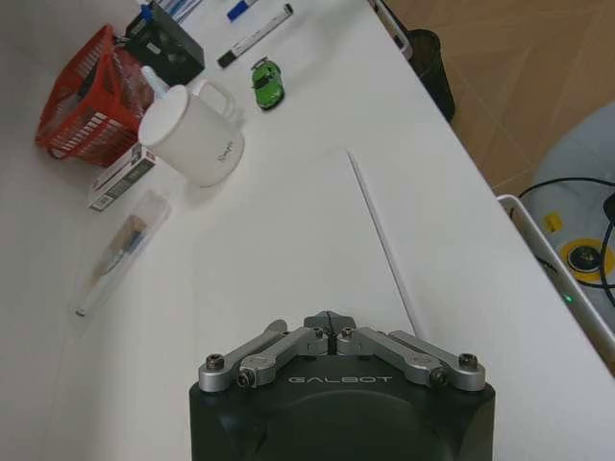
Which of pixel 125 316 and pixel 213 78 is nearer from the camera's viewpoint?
pixel 125 316

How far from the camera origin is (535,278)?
0.782ft

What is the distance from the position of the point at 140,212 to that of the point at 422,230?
1.411ft

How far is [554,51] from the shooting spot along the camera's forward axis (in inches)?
46.38

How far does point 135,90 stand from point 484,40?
1.235 metres

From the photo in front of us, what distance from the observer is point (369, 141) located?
36.7 centimetres

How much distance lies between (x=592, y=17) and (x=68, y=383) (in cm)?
161.5

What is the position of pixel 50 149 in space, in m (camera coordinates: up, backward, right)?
(0.154, -0.665, -0.458)

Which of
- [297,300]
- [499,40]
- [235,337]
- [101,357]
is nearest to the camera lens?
[297,300]

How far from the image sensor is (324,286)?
1.038 feet

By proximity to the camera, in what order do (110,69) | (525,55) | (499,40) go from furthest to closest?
1. (499,40)
2. (525,55)
3. (110,69)

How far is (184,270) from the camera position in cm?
45.3

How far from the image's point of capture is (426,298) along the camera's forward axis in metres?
0.273

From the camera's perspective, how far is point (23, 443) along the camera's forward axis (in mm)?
451

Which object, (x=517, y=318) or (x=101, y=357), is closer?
(x=517, y=318)

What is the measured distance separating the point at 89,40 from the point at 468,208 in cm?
79.8

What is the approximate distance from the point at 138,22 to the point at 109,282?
44.0cm

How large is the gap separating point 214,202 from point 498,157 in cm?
95.7

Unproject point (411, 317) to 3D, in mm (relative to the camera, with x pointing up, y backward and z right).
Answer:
(-58, -271, 74)

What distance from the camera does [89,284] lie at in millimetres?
542

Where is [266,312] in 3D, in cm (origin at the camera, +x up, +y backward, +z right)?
(-6.9, -33.9, -3.8)

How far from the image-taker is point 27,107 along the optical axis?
0.681 meters
